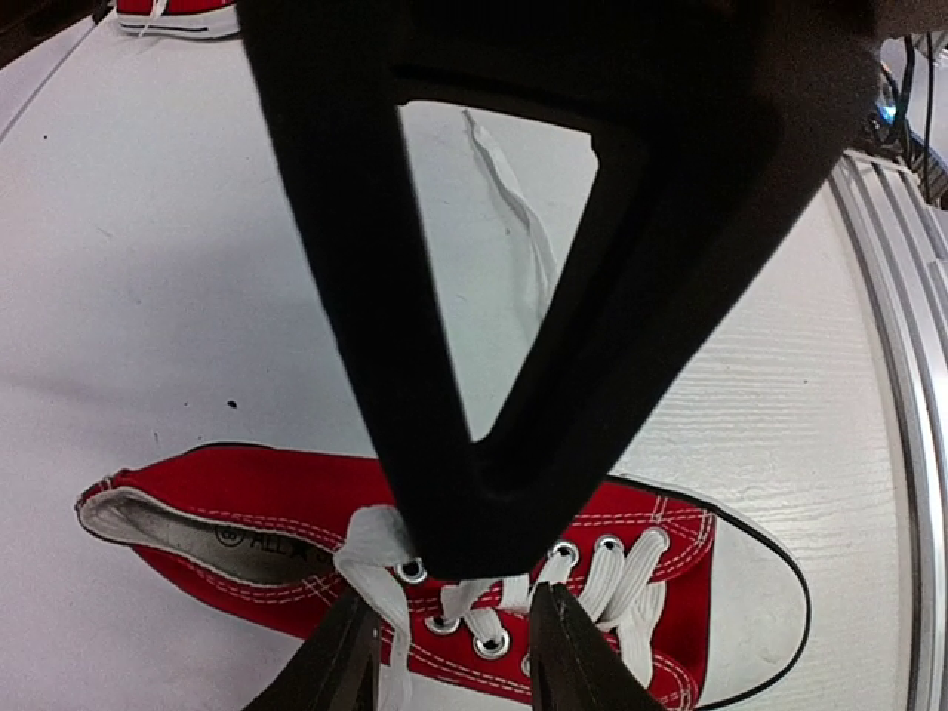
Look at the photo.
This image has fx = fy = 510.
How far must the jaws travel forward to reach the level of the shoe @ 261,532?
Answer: 4 cm.
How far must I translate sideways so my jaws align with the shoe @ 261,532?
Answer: 6 cm to the left.
